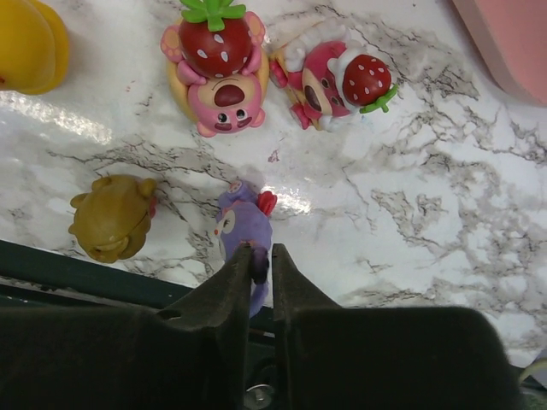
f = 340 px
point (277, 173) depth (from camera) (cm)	22.0
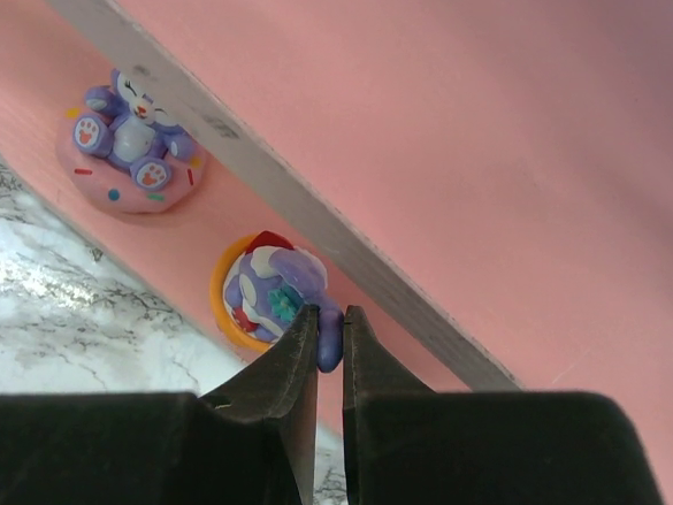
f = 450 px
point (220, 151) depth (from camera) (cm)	7.4
